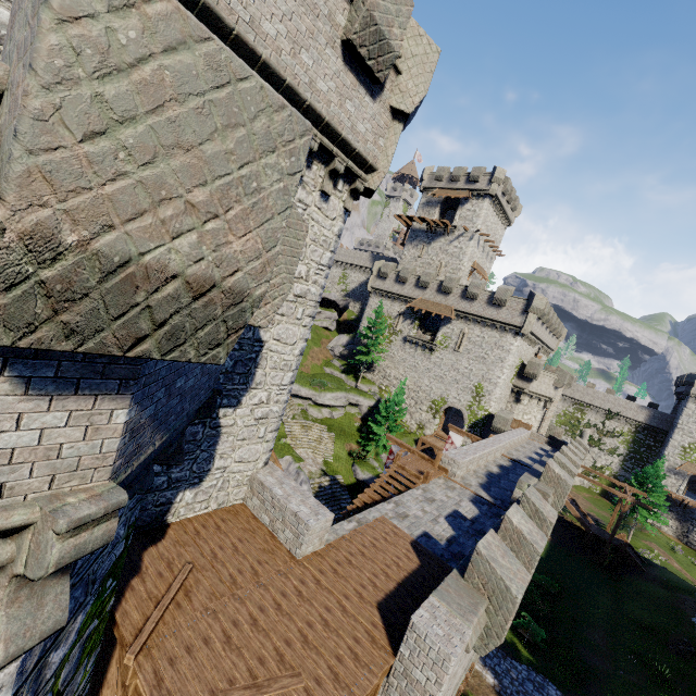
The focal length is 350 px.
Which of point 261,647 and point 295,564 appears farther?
point 295,564

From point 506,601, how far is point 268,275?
31.0 feet

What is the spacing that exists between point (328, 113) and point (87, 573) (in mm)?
9327

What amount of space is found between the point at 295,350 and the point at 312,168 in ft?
15.7

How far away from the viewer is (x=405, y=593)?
8.98 meters

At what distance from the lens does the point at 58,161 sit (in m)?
1.46

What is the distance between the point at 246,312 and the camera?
2.46 metres

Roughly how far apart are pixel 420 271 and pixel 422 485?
37.8 m

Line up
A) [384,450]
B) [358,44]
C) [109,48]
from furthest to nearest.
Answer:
[384,450]
[358,44]
[109,48]

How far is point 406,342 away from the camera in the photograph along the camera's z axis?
42.8 metres

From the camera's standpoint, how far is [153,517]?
27.3ft

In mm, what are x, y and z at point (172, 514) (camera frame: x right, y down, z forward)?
(-4384, 4167, 8688)

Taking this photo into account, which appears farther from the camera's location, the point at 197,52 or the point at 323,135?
the point at 323,135

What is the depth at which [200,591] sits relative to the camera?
718cm

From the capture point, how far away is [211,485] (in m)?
9.33

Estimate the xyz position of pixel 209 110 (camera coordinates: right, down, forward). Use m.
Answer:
(-0.72, -1.24, 1.82)

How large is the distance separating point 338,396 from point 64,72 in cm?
3647

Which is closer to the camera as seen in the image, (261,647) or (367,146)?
(261,647)

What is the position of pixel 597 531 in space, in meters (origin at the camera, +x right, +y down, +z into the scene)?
(26.96, 19.80, 37.59)

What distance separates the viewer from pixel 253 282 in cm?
234

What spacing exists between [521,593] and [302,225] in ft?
30.7

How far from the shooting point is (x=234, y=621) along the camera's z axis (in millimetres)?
6781

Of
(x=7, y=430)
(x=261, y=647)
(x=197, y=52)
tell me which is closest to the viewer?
(x=197, y=52)
